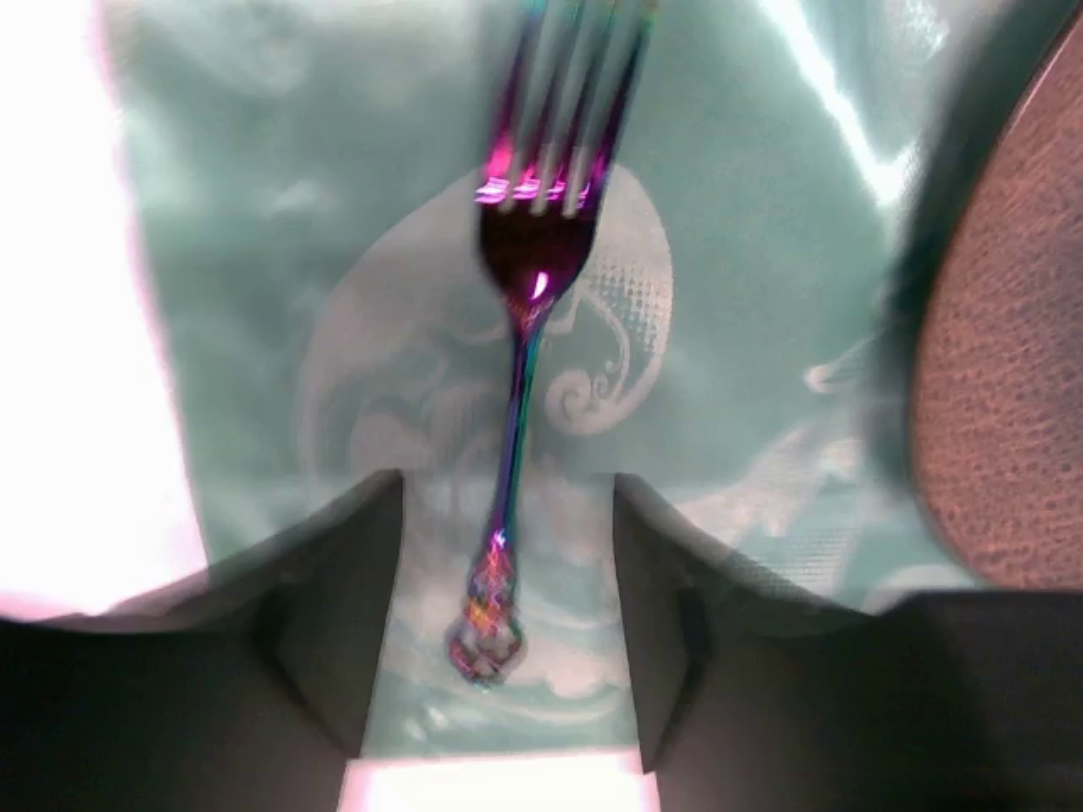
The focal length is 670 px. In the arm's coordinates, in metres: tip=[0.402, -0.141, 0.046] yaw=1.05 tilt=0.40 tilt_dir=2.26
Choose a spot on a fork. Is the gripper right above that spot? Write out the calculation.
Fork: at (522, 356)
Going straight down, the gripper lands at: (494, 431)
Gap right in the image ~ 0.007 m
Gap up in the image ~ 0.021 m
Image right, in the arm's axes = (cos(yaw), sin(yaw)) = (cos(1.05), sin(1.05)) = (0.498, 0.867)
Image up, in the arm's axes = (-sin(yaw), cos(yaw)) = (-0.867, 0.498)
Move = gap right * image right + gap up * image up = 0.007 * (0.498, 0.867) + 0.021 * (-0.867, 0.498) = (-0.015, 0.017) m
New position = tip + move = (0.402, -0.141) + (-0.015, 0.017) = (0.387, -0.124) m
Distance to move = sqrt((-0.015)**2 + 0.017**2) = 0.023 m
Lined up (within 0.02 m)? 0.023 >= 0.02, so no
